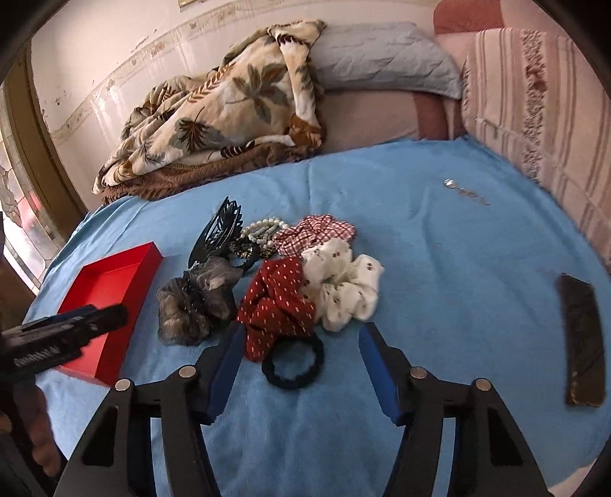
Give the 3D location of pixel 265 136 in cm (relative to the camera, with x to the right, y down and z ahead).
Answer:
(-8.4, -29.8, 49.0)

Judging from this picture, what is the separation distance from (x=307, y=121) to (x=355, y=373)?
1.613 feet

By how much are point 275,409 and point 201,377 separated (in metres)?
0.115

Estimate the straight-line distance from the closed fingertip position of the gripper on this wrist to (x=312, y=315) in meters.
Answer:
0.035

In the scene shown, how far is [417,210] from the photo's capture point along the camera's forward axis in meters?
0.289

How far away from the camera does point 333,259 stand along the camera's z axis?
0.209 meters

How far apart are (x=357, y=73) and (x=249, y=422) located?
61.5 cm

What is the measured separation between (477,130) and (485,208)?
29.5 cm

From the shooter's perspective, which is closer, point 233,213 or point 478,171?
point 233,213

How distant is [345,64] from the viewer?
37.2cm

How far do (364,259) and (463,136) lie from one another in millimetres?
573

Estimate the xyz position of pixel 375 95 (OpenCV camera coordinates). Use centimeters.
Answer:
(17.8, -40.3, 43.6)

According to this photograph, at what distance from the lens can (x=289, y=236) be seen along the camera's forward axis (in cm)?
27.0

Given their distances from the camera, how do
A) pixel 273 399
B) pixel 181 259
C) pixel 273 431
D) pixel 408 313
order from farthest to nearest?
pixel 181 259 > pixel 408 313 > pixel 273 399 > pixel 273 431

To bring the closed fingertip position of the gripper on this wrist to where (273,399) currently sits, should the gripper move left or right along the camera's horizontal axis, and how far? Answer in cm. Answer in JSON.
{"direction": "left", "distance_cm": 2.4}

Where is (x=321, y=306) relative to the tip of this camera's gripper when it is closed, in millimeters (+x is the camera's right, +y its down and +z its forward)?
(16, 0, 69)

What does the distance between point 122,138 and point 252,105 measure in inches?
25.30

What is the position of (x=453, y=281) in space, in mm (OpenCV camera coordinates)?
(153, 18, 200)

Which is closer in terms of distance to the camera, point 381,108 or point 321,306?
point 321,306

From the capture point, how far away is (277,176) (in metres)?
0.458

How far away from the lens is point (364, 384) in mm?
159

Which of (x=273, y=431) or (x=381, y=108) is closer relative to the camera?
(x=273, y=431)

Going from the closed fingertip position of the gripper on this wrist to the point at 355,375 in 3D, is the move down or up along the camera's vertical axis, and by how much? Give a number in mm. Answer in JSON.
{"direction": "down", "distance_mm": 51}

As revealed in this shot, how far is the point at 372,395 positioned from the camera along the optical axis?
0.151 meters

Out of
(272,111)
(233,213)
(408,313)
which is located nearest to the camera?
(408,313)

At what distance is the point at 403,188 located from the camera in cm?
33.3

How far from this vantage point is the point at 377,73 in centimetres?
37.7
